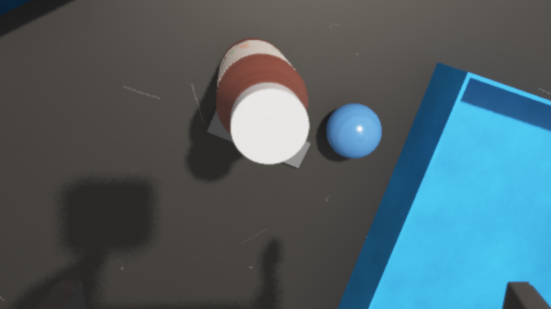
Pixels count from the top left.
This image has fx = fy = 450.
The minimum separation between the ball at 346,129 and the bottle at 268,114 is 3.6 cm.
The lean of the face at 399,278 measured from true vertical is 90°.
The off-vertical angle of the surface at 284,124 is 90°.
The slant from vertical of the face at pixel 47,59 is 90°.
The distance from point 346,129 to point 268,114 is 12.1 cm.
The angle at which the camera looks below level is 69°.
